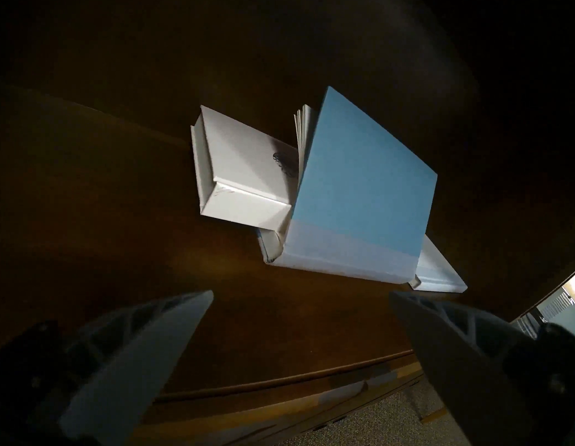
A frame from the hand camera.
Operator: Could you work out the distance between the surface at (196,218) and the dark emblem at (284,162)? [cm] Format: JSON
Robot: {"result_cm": 12.3}
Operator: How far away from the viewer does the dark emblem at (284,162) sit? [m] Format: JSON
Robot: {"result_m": 0.310}
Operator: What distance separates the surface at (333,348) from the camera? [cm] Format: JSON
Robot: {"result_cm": 22.5}
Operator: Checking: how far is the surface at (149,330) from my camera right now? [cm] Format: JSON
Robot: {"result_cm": 7.5}
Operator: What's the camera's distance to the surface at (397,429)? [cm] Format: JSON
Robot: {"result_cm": 110.1}
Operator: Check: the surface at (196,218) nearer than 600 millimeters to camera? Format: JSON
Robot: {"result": true}
